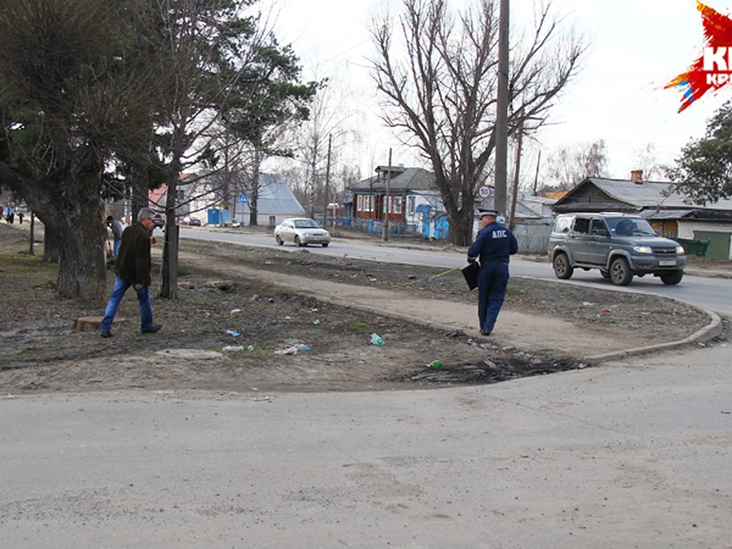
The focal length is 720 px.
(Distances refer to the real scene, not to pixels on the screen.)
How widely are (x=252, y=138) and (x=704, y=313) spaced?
30.0ft

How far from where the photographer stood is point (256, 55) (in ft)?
45.9

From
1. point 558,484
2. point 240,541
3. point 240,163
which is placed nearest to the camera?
point 240,541

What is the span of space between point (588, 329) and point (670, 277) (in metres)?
10.0

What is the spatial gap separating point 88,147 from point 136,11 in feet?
8.77

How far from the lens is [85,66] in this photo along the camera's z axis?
38.9 ft

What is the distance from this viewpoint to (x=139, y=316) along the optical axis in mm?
12164

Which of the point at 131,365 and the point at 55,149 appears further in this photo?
the point at 55,149

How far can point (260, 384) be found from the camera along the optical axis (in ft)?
24.8

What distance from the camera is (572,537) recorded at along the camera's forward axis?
12.9ft

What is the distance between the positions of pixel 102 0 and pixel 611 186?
43.3 metres

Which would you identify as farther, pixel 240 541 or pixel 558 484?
pixel 558 484

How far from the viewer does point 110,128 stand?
1177cm

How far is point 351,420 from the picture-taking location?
6.16 metres

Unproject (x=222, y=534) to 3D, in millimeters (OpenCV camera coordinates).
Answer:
(-771, 1399, 3877)

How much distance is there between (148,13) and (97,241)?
450cm

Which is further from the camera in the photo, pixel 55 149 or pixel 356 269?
pixel 356 269

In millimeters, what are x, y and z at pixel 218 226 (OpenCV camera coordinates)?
(-16340, -5289, 79438)

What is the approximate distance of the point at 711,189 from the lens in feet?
113

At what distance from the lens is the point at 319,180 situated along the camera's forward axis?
242ft

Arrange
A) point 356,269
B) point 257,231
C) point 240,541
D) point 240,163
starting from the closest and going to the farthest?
point 240,541 → point 240,163 → point 356,269 → point 257,231

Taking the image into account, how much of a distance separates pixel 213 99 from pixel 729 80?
9.82m

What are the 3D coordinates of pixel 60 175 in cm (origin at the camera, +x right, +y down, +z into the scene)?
(-596, -193, 1401)
